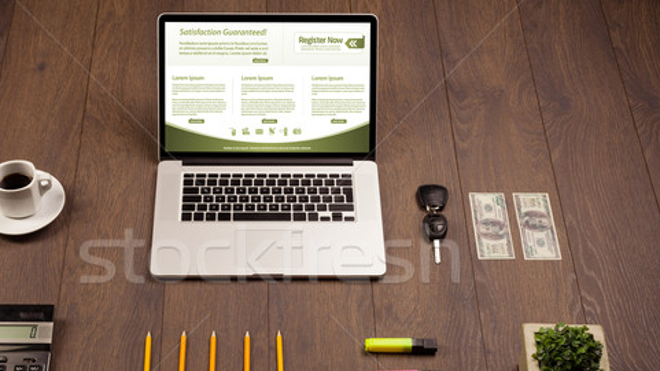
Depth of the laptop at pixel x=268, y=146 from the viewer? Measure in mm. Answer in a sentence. Measured from the camera, the laptop at pixel x=268, y=146 is 1871mm away.
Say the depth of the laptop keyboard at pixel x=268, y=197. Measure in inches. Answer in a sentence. The estimated depth of the laptop keyboard at pixel x=268, y=197 from the camera is 72.8in.
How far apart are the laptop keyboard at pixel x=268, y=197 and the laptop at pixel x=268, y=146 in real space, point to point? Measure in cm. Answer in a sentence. The real-world distance between the laptop keyboard at pixel x=268, y=197 and the laptop at pixel x=268, y=146 is approximately 8.4cm.
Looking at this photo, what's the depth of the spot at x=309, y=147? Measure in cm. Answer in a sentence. The spot at x=309, y=147 is at a depth of 187.0cm.
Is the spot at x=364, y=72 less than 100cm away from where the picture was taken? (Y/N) N
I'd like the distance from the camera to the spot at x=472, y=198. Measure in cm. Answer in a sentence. The distance from the camera to the spot at x=472, y=198 is 187.7cm.
